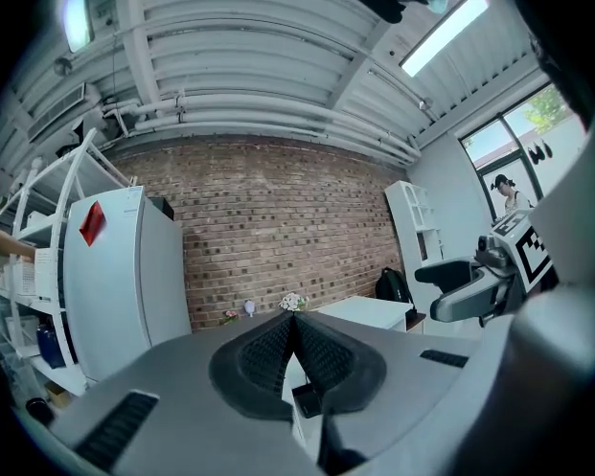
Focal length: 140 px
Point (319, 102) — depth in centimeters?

143 centimeters

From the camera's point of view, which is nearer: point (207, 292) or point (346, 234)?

Point (207, 292)

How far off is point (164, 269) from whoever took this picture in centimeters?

60 centimeters

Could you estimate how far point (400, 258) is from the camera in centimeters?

175 centimeters

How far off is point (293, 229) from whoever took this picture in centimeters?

128 centimeters

